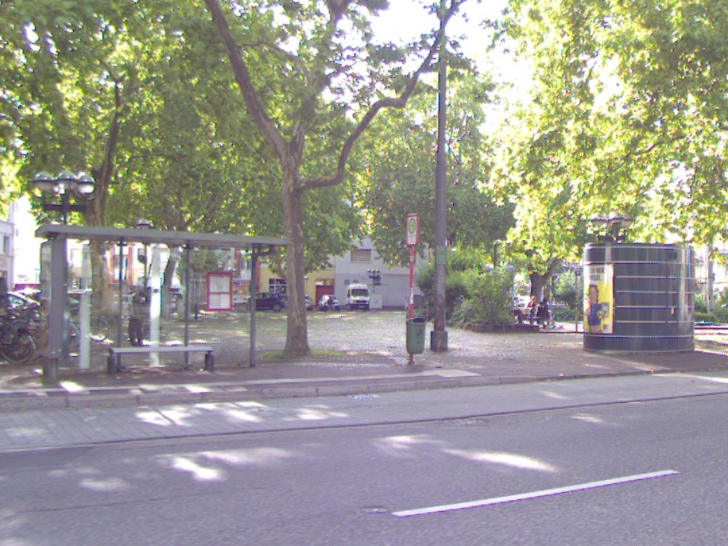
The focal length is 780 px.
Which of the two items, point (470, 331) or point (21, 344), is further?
point (470, 331)

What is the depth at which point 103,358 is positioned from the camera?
14204mm

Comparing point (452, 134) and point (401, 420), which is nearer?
point (401, 420)

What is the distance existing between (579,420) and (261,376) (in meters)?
5.80

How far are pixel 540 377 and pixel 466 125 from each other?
54.0 meters

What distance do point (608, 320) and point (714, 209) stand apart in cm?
1322

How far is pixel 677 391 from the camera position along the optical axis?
13053mm

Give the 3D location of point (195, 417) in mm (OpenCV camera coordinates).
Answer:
(-2119, 1756, 9898)

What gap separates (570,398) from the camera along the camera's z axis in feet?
40.0

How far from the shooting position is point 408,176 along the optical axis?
225 ft

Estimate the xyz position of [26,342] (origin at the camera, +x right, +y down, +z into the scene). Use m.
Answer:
(-7.10, 1.40, 16.71)

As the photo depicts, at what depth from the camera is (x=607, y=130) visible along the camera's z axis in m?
29.1

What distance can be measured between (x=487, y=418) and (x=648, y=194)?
982 inches

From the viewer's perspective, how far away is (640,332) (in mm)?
19838

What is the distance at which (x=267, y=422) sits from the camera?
9.69 m

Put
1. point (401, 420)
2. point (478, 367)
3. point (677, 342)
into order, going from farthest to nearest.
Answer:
1. point (677, 342)
2. point (478, 367)
3. point (401, 420)

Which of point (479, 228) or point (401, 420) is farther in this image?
point (479, 228)

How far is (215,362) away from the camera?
15431 millimetres

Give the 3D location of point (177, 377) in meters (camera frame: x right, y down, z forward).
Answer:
(-3.04, 1.65, 12.91)

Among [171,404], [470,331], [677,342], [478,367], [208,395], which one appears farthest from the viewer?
[470,331]

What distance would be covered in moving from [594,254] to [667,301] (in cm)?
227

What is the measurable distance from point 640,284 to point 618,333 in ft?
4.39

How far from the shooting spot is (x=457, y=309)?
3197 centimetres
